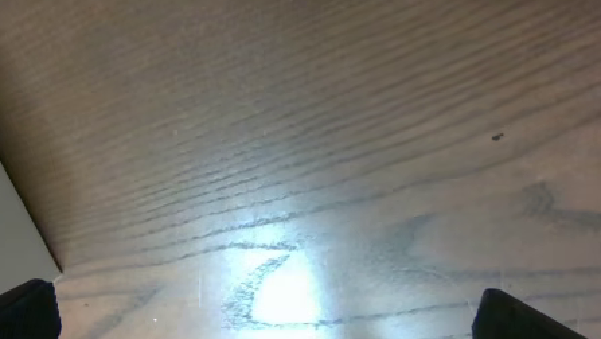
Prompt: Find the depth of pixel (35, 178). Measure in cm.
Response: 23.9

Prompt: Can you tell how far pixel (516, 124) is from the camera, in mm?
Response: 217

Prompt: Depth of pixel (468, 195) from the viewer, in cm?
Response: 22.8

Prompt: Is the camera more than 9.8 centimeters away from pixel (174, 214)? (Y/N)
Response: Y

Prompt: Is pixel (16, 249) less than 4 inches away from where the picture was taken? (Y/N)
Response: N

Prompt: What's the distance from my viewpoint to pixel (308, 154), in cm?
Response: 22.6

